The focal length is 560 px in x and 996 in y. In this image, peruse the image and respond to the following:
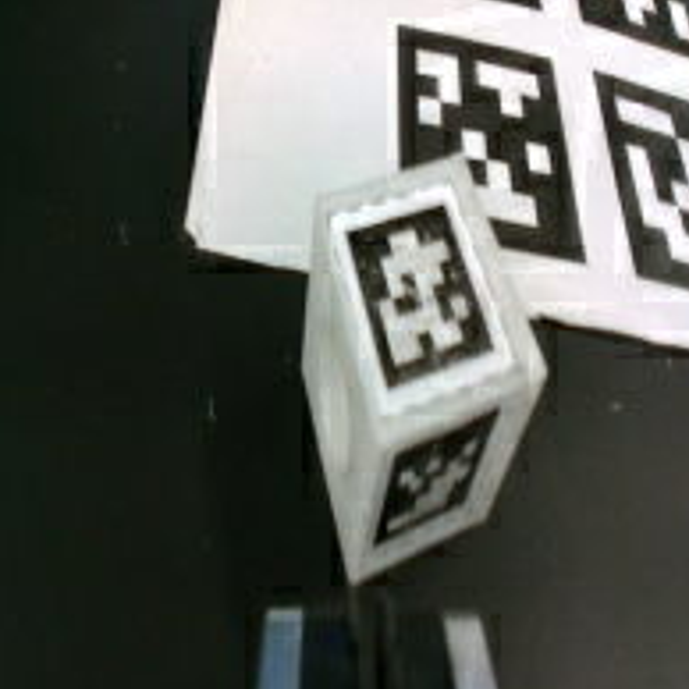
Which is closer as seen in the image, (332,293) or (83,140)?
(332,293)

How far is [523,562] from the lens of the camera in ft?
0.375

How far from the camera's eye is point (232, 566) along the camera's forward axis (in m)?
0.105

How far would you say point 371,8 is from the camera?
0.565 ft

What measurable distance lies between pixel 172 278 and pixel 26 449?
0.116ft

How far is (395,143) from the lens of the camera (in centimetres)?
15.3

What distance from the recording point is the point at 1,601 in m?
0.097

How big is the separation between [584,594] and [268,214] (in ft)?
0.278

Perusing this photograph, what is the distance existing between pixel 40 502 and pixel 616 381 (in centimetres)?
12.6

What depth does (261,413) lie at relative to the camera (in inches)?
4.62

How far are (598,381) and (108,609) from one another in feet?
0.360

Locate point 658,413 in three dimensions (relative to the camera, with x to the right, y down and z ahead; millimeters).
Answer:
(74, 9, 133)

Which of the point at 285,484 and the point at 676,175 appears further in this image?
the point at 676,175

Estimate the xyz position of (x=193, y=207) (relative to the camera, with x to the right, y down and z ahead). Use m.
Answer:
(-0.036, -0.019, 0.135)

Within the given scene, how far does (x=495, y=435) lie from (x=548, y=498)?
0.031 m

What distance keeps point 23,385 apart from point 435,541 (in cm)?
8.4

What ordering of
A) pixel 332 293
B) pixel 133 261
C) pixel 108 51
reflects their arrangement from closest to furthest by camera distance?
pixel 332 293, pixel 133 261, pixel 108 51

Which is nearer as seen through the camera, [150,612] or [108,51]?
[150,612]

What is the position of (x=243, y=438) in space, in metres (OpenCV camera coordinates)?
(-0.021, 0.011, 0.115)

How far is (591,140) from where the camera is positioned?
165 mm

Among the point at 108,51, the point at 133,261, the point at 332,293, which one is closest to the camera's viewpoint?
the point at 332,293

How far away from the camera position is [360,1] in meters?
0.173

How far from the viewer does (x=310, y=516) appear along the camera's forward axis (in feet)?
0.364
